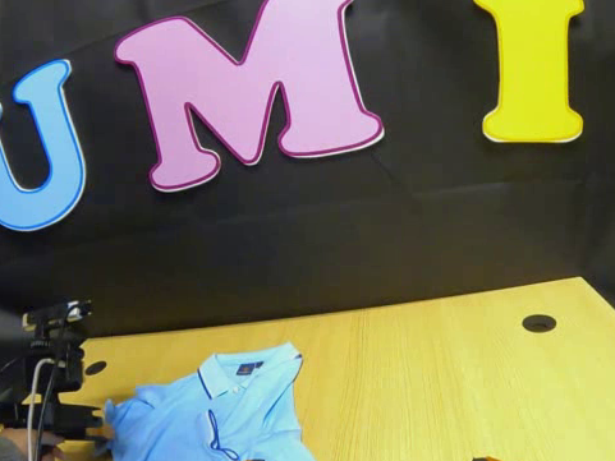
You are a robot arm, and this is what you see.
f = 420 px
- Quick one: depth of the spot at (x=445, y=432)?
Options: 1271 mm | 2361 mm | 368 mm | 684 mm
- 368 mm
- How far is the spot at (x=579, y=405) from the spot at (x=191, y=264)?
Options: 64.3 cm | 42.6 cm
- 64.3 cm
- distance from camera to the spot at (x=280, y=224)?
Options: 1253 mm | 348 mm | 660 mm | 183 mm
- 660 mm
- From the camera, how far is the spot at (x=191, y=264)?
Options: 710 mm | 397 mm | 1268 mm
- 710 mm
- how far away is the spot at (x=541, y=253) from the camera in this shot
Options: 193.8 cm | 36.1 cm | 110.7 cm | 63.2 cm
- 63.2 cm
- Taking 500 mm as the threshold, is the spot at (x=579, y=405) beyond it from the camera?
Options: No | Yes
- No
